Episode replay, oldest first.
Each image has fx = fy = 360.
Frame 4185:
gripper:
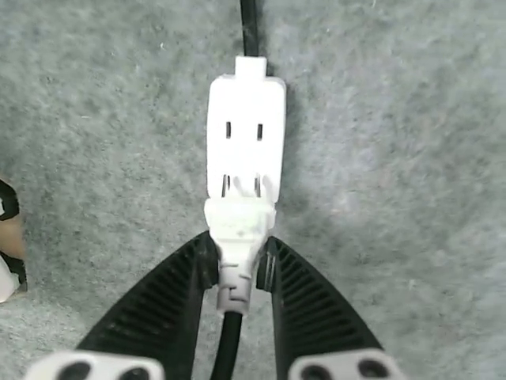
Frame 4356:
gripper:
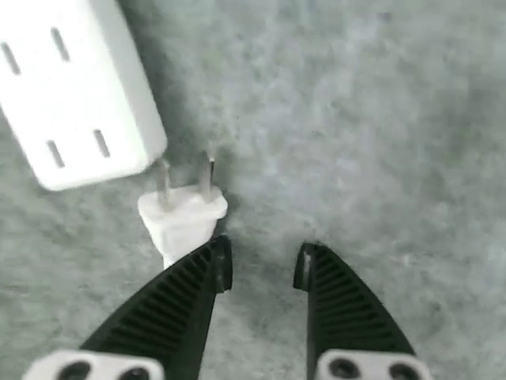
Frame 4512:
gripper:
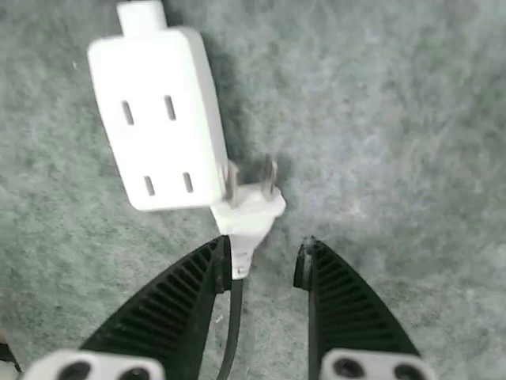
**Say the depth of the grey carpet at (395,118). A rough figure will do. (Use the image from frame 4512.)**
Around 11 centimetres.

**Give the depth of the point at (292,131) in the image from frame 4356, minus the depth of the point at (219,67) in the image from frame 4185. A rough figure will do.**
-4 centimetres.

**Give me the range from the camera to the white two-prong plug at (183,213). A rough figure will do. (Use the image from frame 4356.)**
Around 11 centimetres.

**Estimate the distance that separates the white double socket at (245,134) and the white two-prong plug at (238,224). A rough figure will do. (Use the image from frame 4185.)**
Around 4 centimetres.

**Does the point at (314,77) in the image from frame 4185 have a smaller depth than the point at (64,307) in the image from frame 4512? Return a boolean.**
True

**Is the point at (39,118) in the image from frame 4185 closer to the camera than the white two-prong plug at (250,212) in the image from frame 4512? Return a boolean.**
False

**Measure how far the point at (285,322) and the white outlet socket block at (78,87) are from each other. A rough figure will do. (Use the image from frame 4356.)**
Around 11 centimetres.

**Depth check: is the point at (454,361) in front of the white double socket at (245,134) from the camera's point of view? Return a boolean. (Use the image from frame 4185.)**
False

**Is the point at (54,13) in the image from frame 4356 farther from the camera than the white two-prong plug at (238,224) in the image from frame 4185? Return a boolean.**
False

